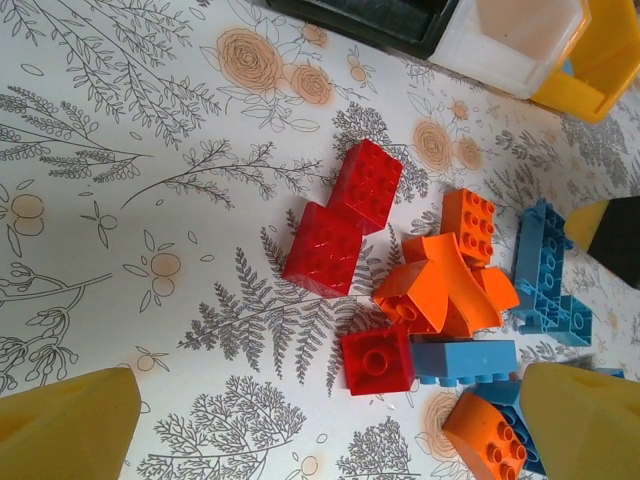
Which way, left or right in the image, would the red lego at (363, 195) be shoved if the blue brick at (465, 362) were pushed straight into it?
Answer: left
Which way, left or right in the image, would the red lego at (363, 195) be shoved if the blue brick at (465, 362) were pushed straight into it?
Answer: left
